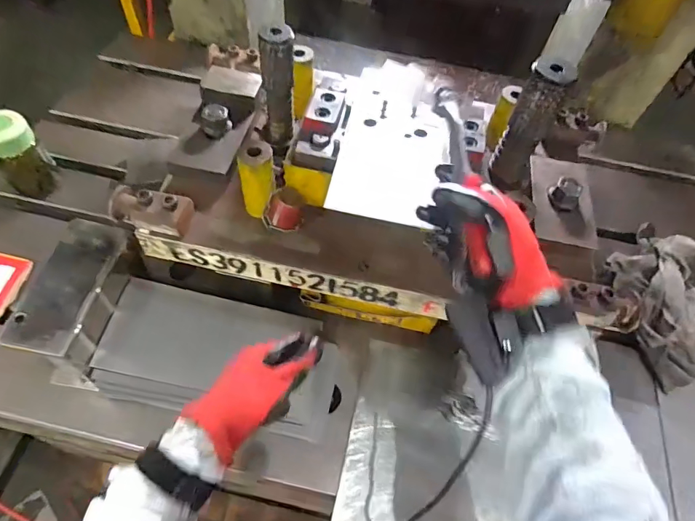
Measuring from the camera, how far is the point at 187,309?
61.8 centimetres

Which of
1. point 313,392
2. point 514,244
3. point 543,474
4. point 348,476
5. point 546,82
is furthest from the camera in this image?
point 313,392

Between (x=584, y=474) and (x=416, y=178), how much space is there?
33.7cm

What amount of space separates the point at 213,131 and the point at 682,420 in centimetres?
75.0

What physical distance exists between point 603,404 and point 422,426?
0.268 meters

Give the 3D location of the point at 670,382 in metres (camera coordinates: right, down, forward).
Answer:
(0.454, 0.172, 0.631)

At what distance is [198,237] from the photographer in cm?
56.3

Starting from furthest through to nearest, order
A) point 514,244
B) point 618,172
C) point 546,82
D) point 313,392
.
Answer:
1. point 618,172
2. point 313,392
3. point 546,82
4. point 514,244

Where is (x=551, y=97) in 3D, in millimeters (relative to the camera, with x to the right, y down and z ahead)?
(214, -171, 470)

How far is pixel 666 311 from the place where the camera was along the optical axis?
2.143ft

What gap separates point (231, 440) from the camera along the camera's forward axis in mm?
345

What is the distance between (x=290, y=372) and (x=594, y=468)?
0.772 ft

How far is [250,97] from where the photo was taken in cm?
65.6

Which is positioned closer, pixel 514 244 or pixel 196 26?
pixel 514 244

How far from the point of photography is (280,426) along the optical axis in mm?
565

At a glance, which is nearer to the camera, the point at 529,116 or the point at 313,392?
the point at 529,116

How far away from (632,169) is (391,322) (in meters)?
0.641

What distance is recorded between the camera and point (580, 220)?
23.02 inches

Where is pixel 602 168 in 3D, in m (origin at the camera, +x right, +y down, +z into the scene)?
(0.526, -0.190, 0.927)

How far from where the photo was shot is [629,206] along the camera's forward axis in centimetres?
90.2

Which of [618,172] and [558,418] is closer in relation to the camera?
[558,418]

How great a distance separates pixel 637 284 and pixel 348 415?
19.46 inches

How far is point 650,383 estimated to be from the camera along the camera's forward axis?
2.077 ft
